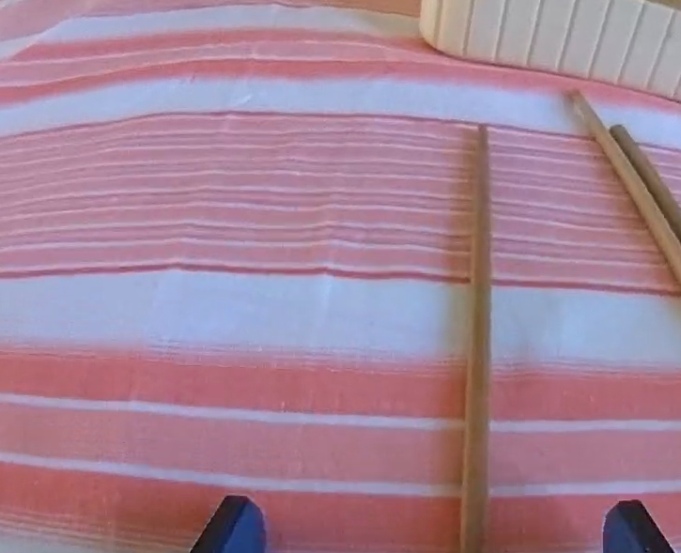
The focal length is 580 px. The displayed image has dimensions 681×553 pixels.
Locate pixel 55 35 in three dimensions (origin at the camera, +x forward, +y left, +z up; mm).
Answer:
(285, 166, 142)

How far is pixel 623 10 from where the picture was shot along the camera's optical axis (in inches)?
8.37

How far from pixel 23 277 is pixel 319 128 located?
0.115m

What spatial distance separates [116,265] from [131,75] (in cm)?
12.1

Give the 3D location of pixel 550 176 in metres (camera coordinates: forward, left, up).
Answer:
(0.192, -0.072, 0.036)

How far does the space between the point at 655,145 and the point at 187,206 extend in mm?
179

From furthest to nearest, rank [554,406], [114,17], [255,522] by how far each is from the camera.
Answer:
[114,17]
[554,406]
[255,522]

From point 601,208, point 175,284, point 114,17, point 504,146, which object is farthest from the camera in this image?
point 114,17

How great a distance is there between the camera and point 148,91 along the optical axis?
0.233 metres

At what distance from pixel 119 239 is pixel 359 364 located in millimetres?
89

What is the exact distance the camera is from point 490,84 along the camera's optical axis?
0.753ft

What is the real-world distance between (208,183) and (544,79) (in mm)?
150

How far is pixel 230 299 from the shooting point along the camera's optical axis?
0.518 ft

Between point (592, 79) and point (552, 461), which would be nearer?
point (552, 461)

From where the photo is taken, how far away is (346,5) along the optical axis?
287 mm

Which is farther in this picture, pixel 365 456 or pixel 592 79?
pixel 592 79

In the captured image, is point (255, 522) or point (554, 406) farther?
point (554, 406)

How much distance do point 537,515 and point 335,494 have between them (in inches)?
1.79

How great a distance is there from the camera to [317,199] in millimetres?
184

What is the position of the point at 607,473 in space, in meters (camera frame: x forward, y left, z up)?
(0.120, -0.062, -0.046)

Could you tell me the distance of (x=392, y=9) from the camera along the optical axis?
28.5 centimetres

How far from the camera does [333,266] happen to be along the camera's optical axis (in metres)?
0.165

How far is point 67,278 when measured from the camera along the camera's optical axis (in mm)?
166
